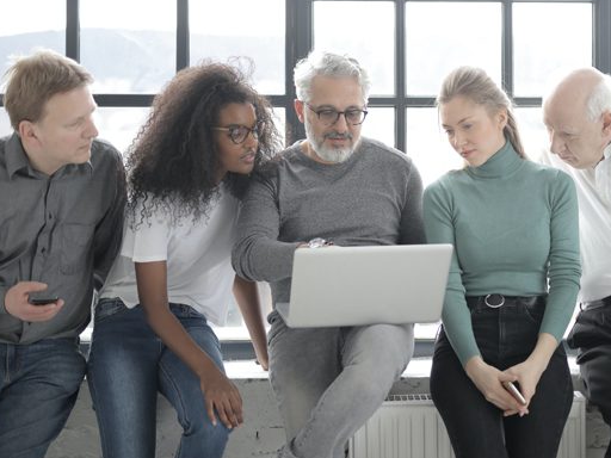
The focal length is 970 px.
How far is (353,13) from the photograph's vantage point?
2.95 meters

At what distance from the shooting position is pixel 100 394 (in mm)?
2324

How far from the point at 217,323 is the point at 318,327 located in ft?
1.28

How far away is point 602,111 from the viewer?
96.2 inches

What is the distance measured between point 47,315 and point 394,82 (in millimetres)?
1265

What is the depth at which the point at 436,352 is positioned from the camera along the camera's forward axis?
243cm

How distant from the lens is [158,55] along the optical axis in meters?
3.00

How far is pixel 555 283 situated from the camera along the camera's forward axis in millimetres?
2360

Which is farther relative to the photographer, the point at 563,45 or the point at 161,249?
the point at 563,45

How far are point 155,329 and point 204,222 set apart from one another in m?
0.31

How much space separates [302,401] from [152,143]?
0.74 metres

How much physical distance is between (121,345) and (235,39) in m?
1.07

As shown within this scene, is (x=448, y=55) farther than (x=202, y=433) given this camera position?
Yes

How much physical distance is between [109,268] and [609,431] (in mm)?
1425

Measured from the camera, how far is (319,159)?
2.53 m

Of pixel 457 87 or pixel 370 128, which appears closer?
pixel 457 87

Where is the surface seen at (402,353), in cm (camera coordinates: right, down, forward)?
(23, 30, 230)

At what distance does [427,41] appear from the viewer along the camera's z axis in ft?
9.69

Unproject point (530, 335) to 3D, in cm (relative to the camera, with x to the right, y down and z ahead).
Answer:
(55, 26, 235)

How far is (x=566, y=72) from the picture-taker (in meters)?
2.49

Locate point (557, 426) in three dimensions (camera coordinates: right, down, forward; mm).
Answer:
(587, 461, 2227)
